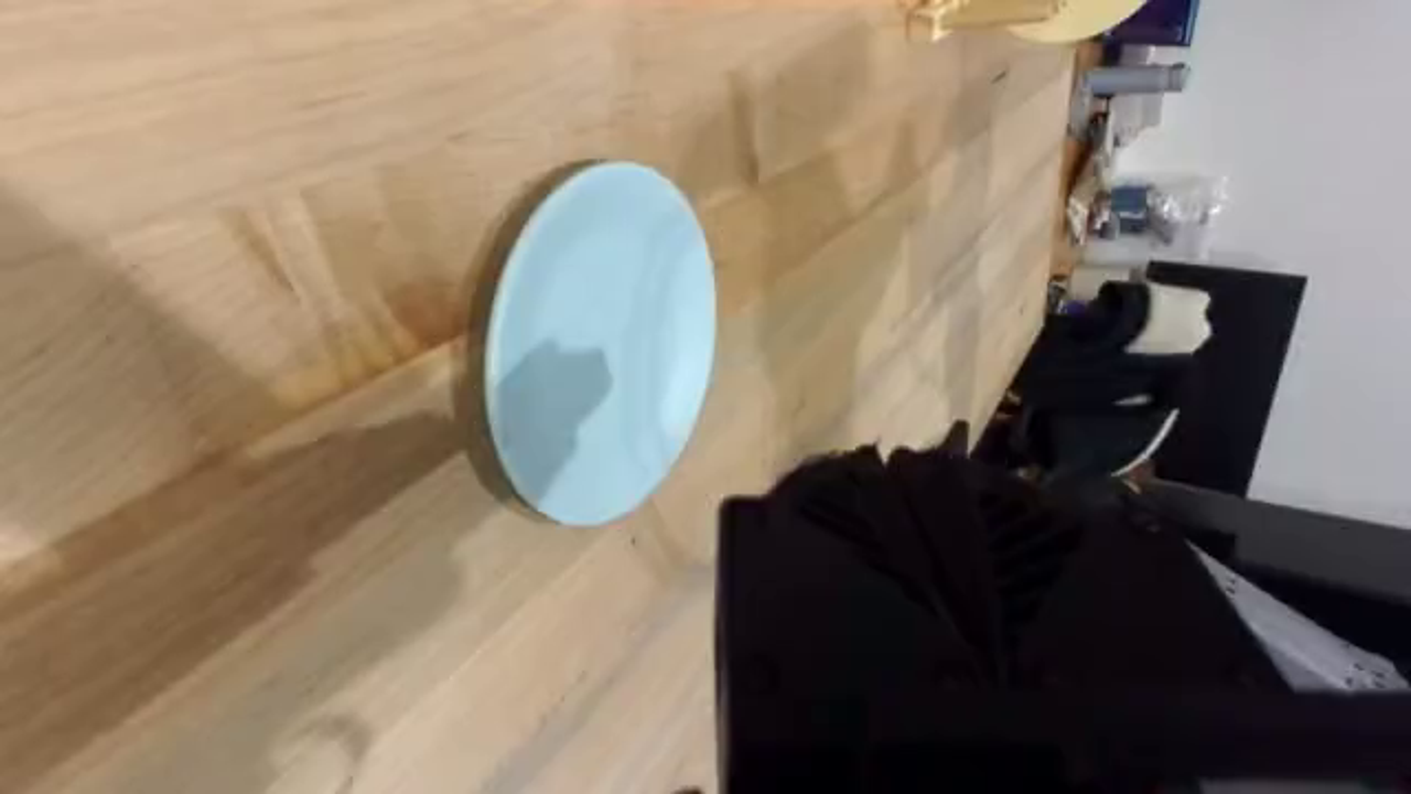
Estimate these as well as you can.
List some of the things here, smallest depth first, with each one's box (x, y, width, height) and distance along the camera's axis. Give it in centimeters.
light blue plate: [485, 163, 232, 362]; 25.2 cm
clear plastic bag: [1096, 174, 132, 86]; 231.8 cm

